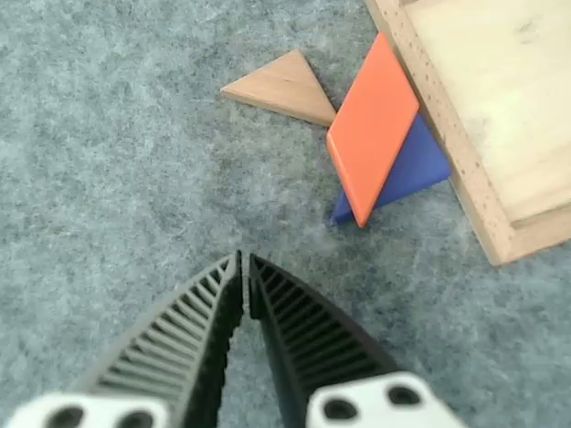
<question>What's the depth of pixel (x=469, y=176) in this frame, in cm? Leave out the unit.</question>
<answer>13.7</answer>
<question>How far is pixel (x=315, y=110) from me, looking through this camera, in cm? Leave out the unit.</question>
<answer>14.1</answer>
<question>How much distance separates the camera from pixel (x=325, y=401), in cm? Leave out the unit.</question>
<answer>7.2</answer>
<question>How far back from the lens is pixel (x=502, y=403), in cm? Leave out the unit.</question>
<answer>13.7</answer>
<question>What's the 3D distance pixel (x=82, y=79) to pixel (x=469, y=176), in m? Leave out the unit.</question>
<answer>0.137</answer>
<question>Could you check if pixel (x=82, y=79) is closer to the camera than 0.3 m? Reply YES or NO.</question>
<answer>YES.</answer>
